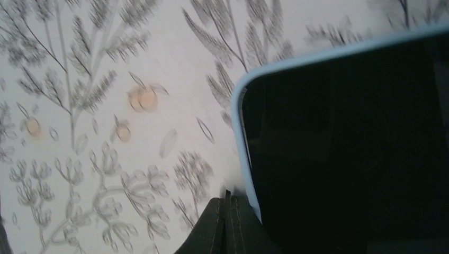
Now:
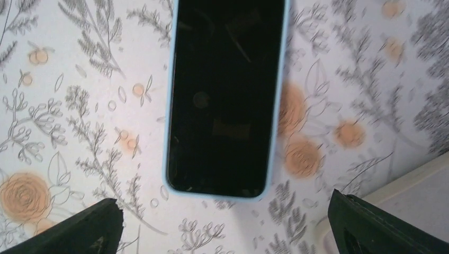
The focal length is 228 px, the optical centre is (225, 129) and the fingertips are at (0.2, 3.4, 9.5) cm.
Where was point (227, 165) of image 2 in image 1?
out of view
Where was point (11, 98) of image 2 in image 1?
[100, 154]
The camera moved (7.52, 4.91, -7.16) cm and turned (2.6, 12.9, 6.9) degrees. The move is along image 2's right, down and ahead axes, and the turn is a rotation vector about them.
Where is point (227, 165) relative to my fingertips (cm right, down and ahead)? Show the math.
Same point in image 1: out of view, so can't triangulate
Estimated depth ≈ 15.8 cm
Right of the camera = (x − centre x) × depth ÷ focal length = (227 − 225) × 15.8 ÷ 228 = 0.1 cm
Down from the camera = (y − centre y) × depth ÷ focal length = (165 − 129) × 15.8 ÷ 228 = 2.5 cm
From the fingertips = (right, down, depth) − fingertips = (0.1, 2.5, 15.8) − (0.2, 3.4, 9.5) = (-0.1, -0.9, 6.3) cm
Between the fingers? no
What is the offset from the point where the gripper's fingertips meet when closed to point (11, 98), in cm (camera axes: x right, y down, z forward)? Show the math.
Same point in image 1: (100, 154)
Lens distortion: small
Without the rotation = (100, 154) rotated by (-2.6, -12.9, -6.9) degrees = (27, 191)
Disparity in y = 191 − 98 = 93 px
Pixels from centre = 191 − 129 = 62 px
Depth = (focal length × move down − pixels from centre × move ahead) ÷ disparity = (228 × 4.91 − 62 × (-7.16)) ÷ 93 = (1119.48 − (-443.92)) ÷ 93 = 1563.4 ÷ 93 = 16.8 cm
Right of the camera ≈ -16.0 cm
Down from the camera ≈ -2.3 cm
From the fingertips = (right, down, depth) − fingertips = (-16.0, -2.3, 16.8) − (0.2, 3.4, 9.5) = (-16.2, -5.7, 7.3) cm
Between the fingers? no
